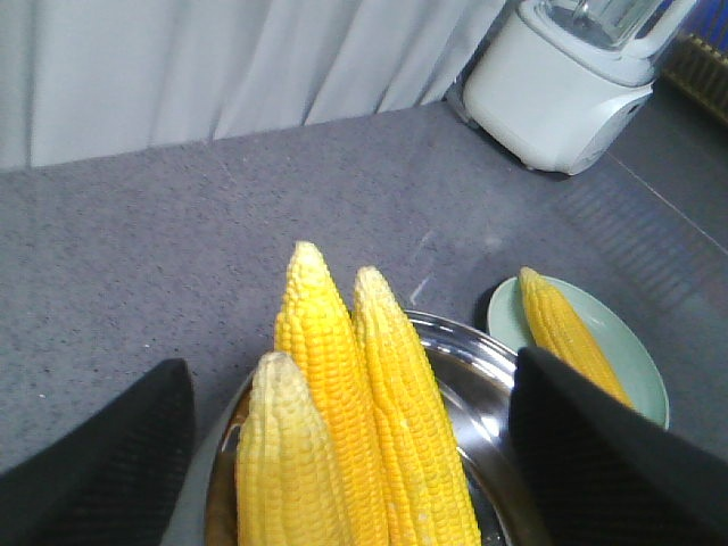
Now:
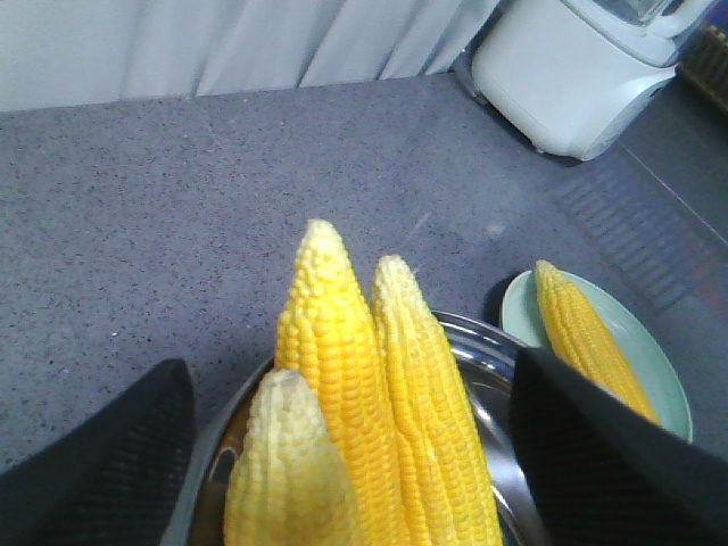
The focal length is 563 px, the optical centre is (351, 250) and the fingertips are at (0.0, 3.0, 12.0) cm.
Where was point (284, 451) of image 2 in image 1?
[276, 410]
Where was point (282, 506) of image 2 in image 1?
[276, 451]
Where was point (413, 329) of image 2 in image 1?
[386, 324]
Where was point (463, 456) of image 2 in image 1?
[430, 425]
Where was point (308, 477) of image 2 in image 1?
[295, 429]
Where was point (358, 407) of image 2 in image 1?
[338, 384]
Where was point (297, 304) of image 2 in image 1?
[289, 306]
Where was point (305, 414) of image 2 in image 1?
[291, 383]
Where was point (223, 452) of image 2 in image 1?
[233, 428]
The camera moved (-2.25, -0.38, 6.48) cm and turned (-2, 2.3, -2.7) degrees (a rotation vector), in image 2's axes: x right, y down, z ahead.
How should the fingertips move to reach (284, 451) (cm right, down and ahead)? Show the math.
In image 1: (276, 410)
Lens distortion: small
With the camera's turn undone = (276, 410) rotated by (2, -2.3, 2.7) degrees = (247, 386)
Parallax in y = 386 - 451 = -65 px
Pixels from centre = 386 - 250 = 136 px
Depth = (focal length * move down - pixels from centre * move ahead) / parallax = (563 * (-0.38) - 136 * 6.48) / (-65) = (-213.94 - 881.28) / (-65) = -1095.22 / (-65) = 16.8 cm
Right of the camera = (x - centre x) * depth / focal length = (284 - 351) * 16.8 / 563 = -2.0 cm
Down from the camera = (y - centre y) * depth / focal length = (451 - 250) * 16.8 / 563 = 6.0 cm
From the fingertips = (right, down, depth) - fingertips = (-2.0, 6.0, 16.8) - (0.0, 3.0, 12.0) = (-2.0, 3.0, 4.8) cm
Between the fingers? no
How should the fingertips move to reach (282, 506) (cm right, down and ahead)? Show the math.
In image 1: (276, 451)
Lens distortion: small
With the camera's turn undone = (276, 451) rotated by (2, -2.3, 2.7) degrees = (245, 426)
Parallax in y = 426 - 506 = -80 px
Pixels from centre = 426 - 250 = 176 px
Depth = (focal length * move down - pixels from centre * move ahead) / parallax = (563 * (-0.38) - 176 * 6.48) / (-80) = (-213.94 - 1140.48) / (-80) = -1354.42 / (-80) = 16.9 cm
Right of the camera = (x - centre x) * depth / focal length = (282 - 351) * 16.9 / 563 = -2.1 cm
Down from the camera = (y - centre y) * depth / focal length = (506 - 250) * 16.9 / 563 = 7.7 cm
From the fingertips = (right, down, depth) - fingertips = (-2.1, 7.7, 16.9) - (0.0, 3.0, 12.0) = (-2.1, 4.7, 4.9) cm
Between the fingers? no
